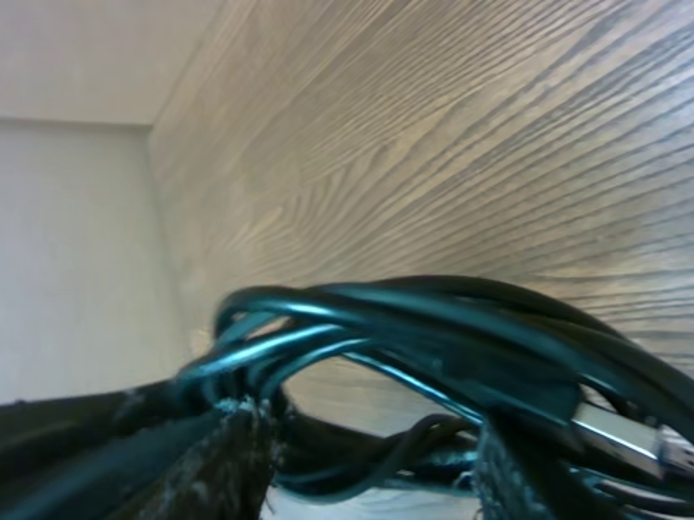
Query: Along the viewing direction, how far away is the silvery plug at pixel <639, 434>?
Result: It's 0.092m away.
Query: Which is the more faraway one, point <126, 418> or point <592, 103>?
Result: I'd go with point <592, 103>.
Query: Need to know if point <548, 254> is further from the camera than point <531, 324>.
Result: Yes.
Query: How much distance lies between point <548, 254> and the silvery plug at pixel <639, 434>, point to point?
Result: Looks like 0.190m.
